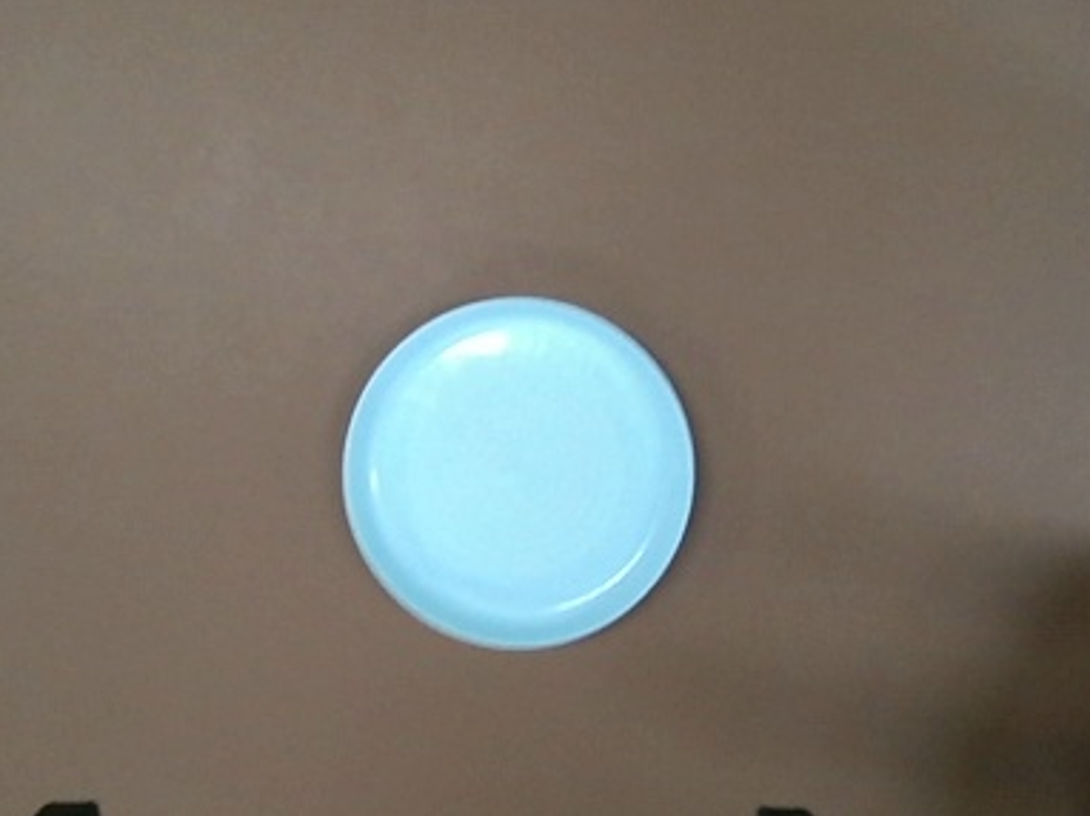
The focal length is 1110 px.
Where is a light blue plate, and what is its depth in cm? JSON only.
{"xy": [517, 460], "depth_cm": 59.7}
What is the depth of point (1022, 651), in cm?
58.5
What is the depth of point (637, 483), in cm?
59.0
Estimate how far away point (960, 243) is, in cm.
57.5
